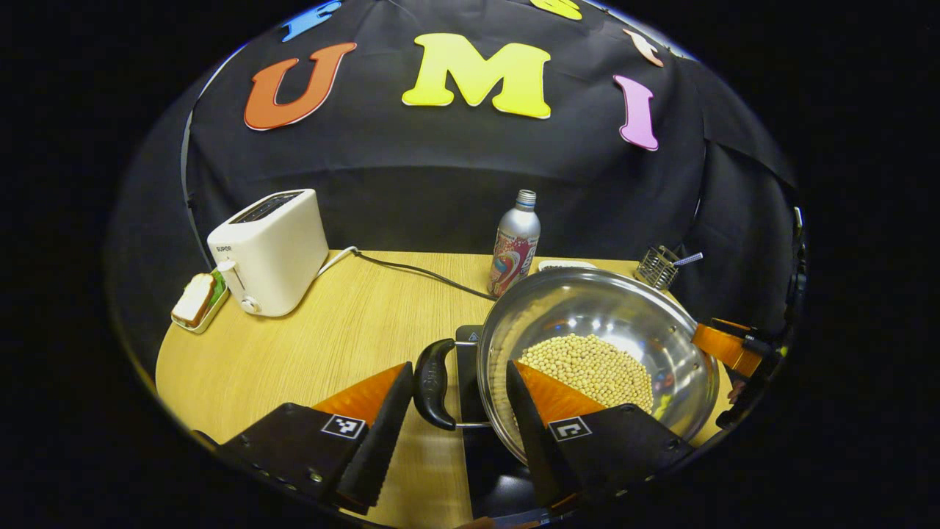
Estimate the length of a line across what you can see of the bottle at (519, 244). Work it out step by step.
True span ≈ 5.8 cm
Edge pixels: (495, 240), (536, 248)
Span in the image = sqrt((536 - 495)^2 + (248 - 240)^2) = 42 px
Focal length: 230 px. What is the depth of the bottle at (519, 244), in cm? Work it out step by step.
Depth = focal length * true span / span in the image = 230 * 5.8 / 42 = 31.8 cm
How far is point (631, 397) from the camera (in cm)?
15.9
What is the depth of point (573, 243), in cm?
59.2
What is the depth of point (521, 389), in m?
0.11
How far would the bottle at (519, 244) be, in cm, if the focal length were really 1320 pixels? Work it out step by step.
Depth = focal length * true span / span in the image = 1320 * 5.8 / 42 = 182.3 cm
